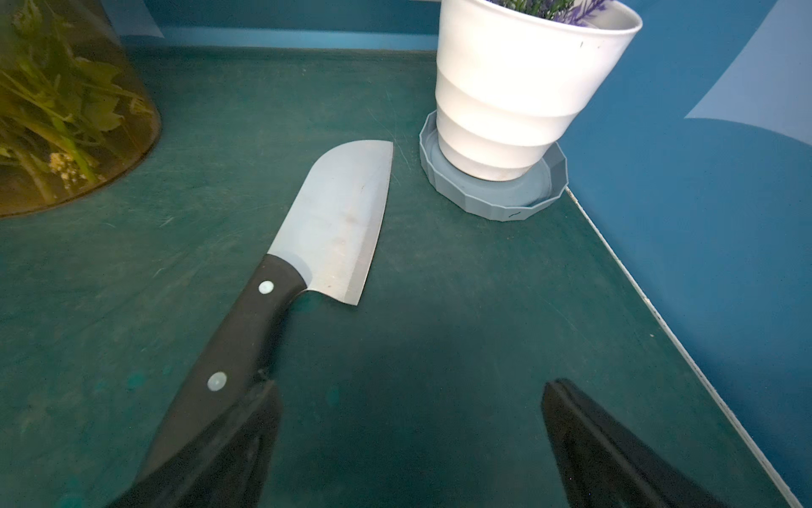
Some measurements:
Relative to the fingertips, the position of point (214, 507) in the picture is lower.
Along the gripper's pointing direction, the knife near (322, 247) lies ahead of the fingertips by 12 cm.
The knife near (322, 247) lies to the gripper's left.
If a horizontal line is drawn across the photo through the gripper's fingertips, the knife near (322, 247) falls above it.
